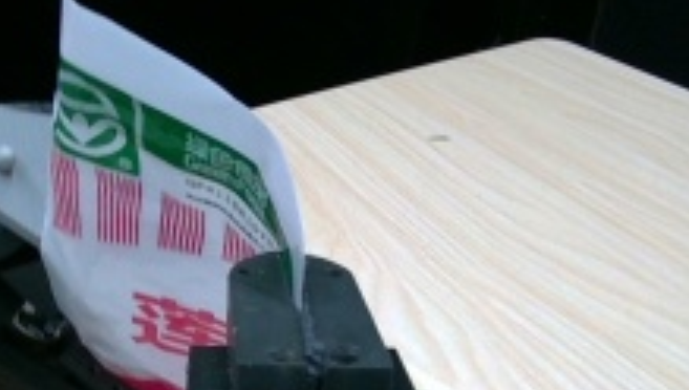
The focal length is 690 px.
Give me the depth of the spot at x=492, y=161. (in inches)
About 19.4 in from the camera.
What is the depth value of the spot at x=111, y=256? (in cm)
About 14.4 cm from the camera.
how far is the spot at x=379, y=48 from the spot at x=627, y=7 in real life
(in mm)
497 mm or so.
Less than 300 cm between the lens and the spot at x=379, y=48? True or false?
True.
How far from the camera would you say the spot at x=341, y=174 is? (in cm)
Approximately 47.2 cm.
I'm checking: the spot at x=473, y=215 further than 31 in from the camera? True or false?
False.
